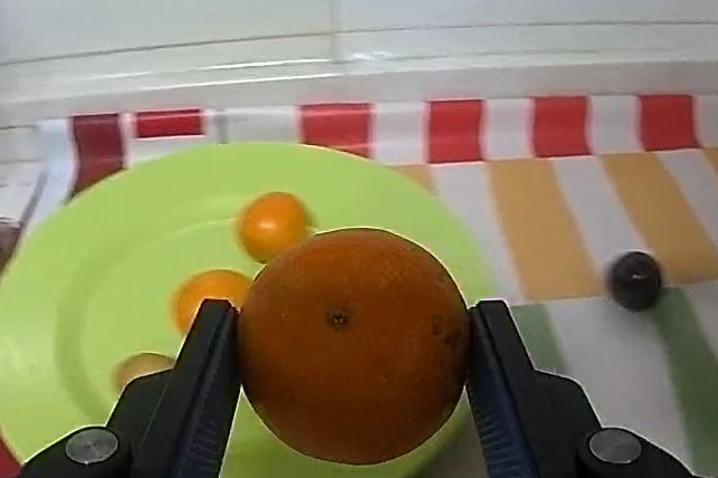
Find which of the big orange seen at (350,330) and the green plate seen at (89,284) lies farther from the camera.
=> The green plate.
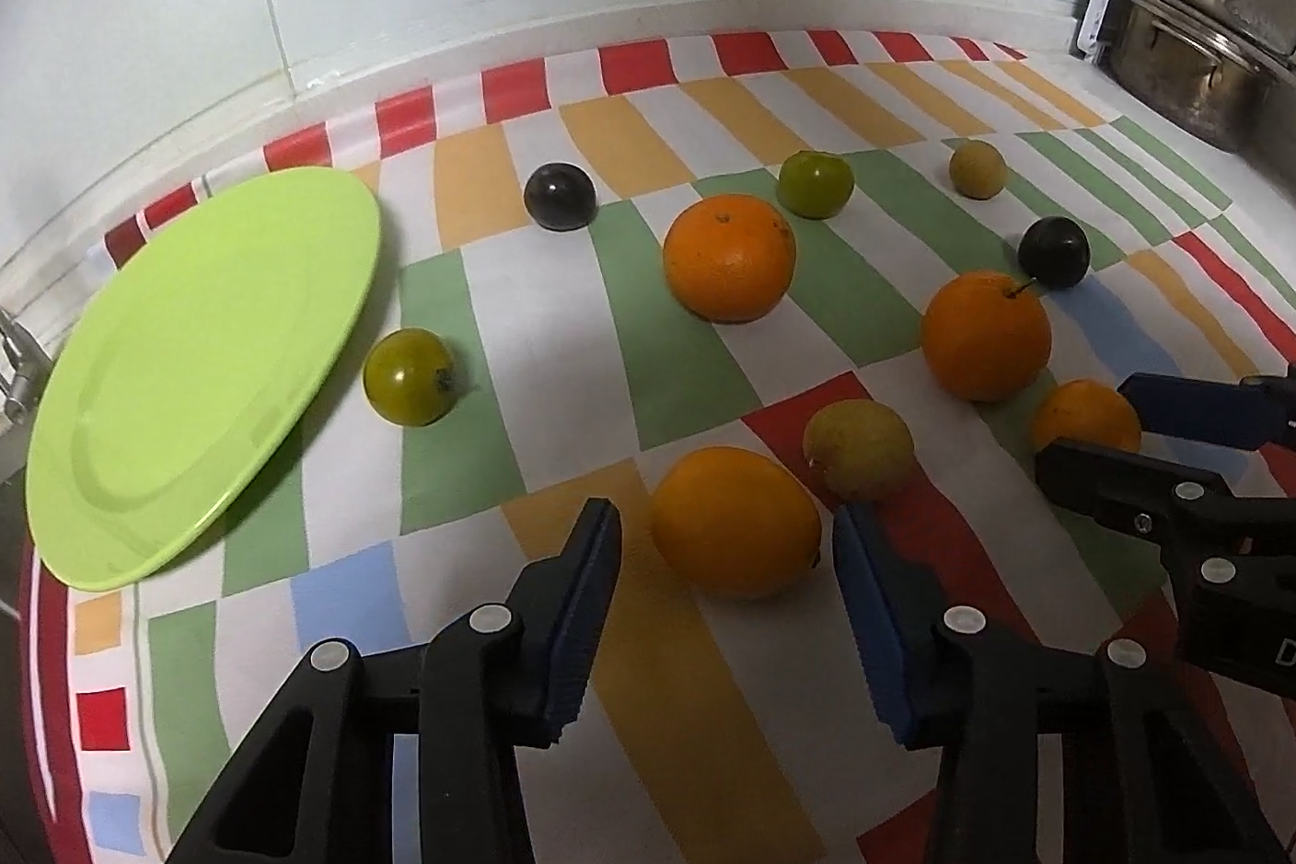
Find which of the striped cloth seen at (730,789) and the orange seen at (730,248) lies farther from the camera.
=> The orange.
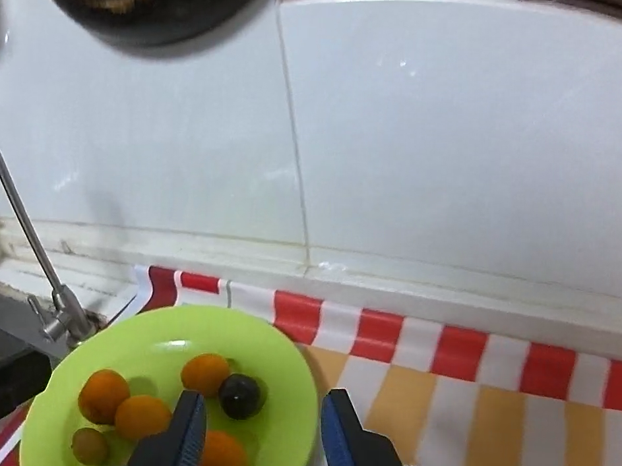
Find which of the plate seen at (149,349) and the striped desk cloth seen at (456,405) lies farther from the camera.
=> The plate.
